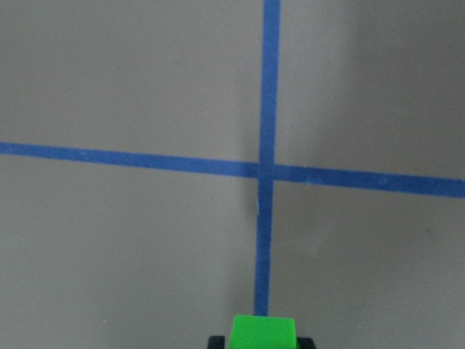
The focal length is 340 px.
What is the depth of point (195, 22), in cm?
20.9
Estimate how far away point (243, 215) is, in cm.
22.1
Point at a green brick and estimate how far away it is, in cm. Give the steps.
Position in the image: (263, 332)
Edge pixels: (230, 331), (295, 331)
Size in the image = 295 − 230 = 65 px
True size ≈ 3.0 cm
Depth = focal length × true size / size in the image = 340 × 3.0 / 65 = 15.7 cm
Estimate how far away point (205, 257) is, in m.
0.24
